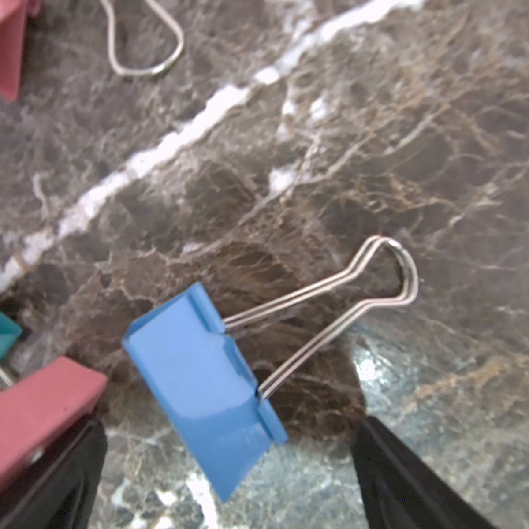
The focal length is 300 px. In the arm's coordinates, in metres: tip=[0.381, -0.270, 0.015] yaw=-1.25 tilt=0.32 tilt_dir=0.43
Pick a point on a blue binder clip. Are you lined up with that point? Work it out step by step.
Blue binder clip: pixel (226, 428)
Going straight down, the gripper lands at: (227, 431)
Error right in the image ≈ 0.000 m
Error up in the image ≈ 0.007 m
Image right, in the arm's axes = (cos(yaw), sin(yaw)) = (cos(-1.25), sin(-1.25)) = (0.315, -0.949)
Image up, in the arm's axes = (-sin(yaw), cos(yaw)) = (0.949, 0.315)
Move = error right × image right + error up × image up = 0.000 × (0.315, -0.949) + 0.007 × (0.949, 0.315) = (0.007, 0.002) m
Target = tip + move = (0.381, -0.270) + (0.007, 0.002) = (0.388, -0.268) m
Length of the move = √(0.007² + 0.002²) = 0.007 m
Lined up (within 0.02 m)? 0.007 < 0.02, so yes
